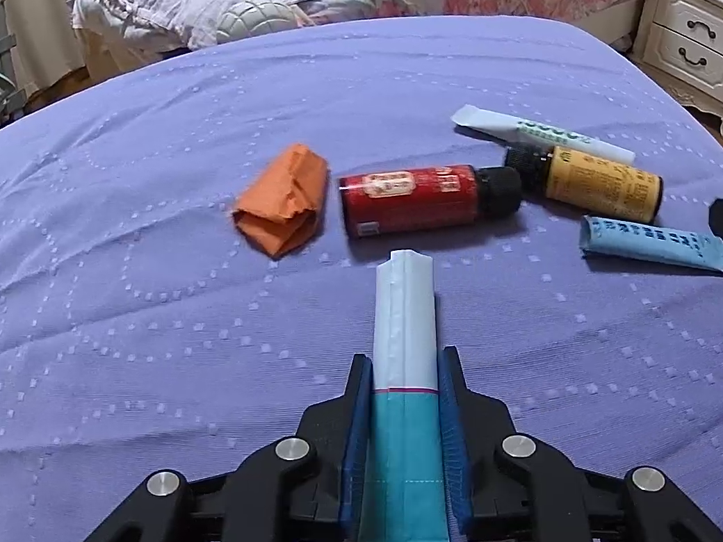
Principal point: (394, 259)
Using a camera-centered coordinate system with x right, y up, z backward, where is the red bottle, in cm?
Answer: (2.0, 2.5, -15.6)
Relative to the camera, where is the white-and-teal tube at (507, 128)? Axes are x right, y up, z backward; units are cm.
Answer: (5.2, 6.6, -20.1)
